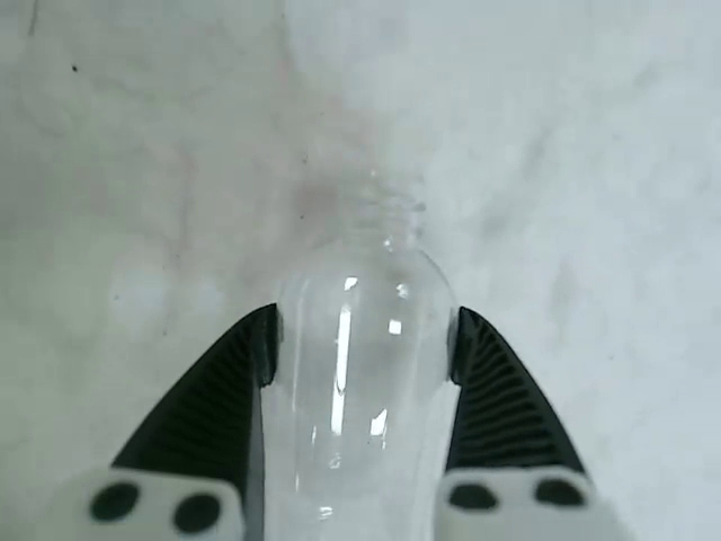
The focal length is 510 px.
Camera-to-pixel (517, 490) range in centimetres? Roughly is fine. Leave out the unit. 8
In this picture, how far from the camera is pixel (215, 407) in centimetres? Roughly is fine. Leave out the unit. 10
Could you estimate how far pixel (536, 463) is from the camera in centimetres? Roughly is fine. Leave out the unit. 9
